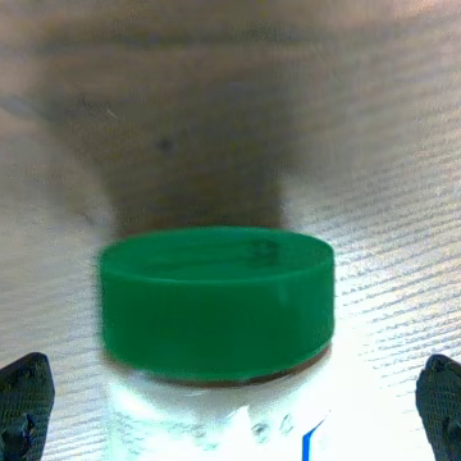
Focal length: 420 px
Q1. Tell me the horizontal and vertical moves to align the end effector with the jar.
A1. Left: 0.2 centimetres, up: 2.2 centimetres.

